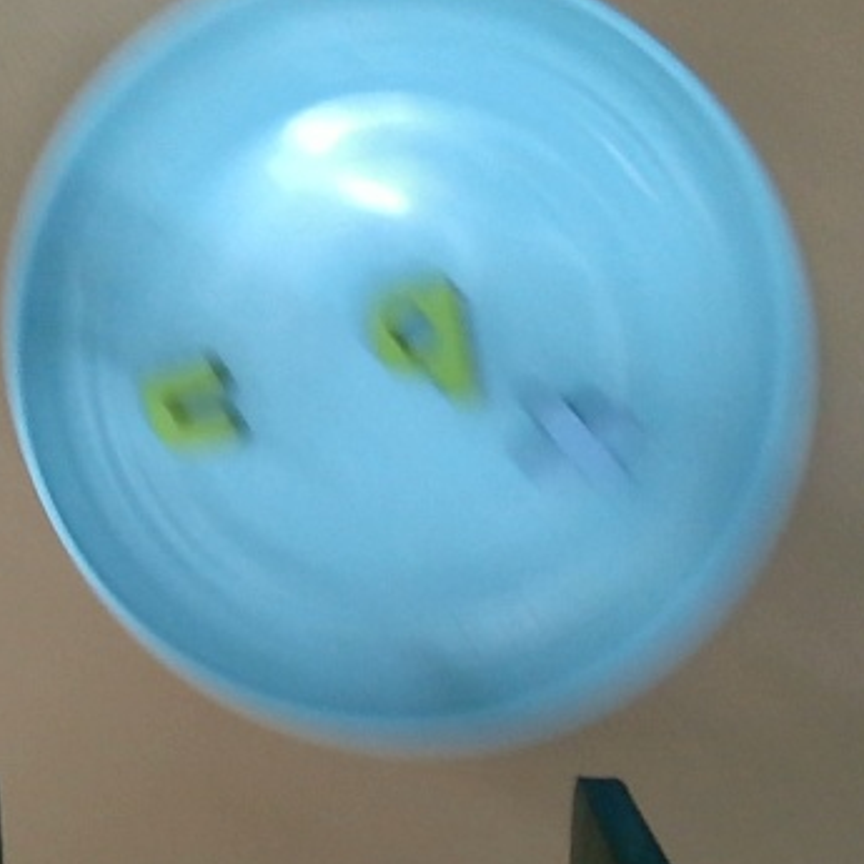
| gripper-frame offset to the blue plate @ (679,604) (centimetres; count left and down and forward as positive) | [-9.6, -1.8, +8.8] |
